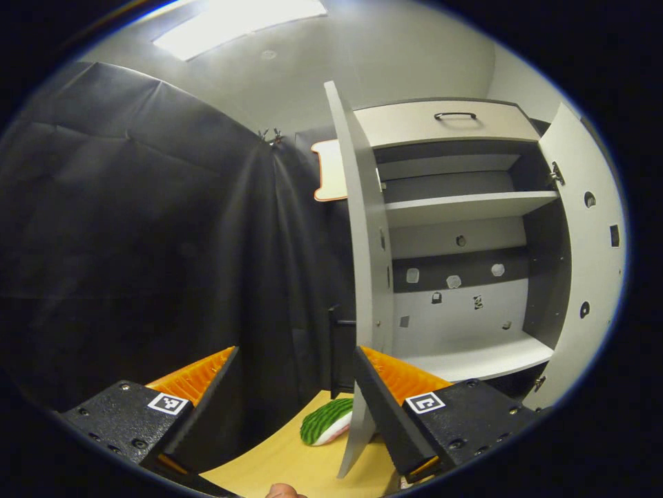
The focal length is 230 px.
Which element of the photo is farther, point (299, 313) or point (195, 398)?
point (299, 313)

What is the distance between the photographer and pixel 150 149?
0.328 m

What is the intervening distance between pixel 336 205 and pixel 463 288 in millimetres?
584

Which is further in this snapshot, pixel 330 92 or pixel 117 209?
pixel 117 209

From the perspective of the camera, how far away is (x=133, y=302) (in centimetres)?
28.9

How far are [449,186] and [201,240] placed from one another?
763 millimetres

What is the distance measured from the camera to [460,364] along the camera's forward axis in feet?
1.447

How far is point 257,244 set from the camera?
75.9cm

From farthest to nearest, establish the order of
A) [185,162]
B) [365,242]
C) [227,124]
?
[227,124], [185,162], [365,242]

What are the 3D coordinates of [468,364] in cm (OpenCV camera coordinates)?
(38.5, 33.8, 43.3)

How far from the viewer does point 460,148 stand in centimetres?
43.3

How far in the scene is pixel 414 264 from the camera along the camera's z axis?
0.667 m

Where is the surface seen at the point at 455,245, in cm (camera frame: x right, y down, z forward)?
(39.6, -1.5, 62.5)

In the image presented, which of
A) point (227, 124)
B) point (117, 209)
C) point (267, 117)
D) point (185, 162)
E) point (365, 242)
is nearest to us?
point (365, 242)

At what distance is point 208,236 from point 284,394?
757 millimetres

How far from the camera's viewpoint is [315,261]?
0.882 metres

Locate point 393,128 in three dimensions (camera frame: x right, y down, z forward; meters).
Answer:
(0.157, -0.316, 0.437)

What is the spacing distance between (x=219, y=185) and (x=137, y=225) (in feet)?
1.053

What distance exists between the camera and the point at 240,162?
0.703m

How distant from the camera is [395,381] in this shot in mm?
97

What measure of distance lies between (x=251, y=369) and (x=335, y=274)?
0.503 m

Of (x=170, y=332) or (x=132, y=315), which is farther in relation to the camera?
(x=170, y=332)

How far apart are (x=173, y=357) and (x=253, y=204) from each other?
24.63 inches
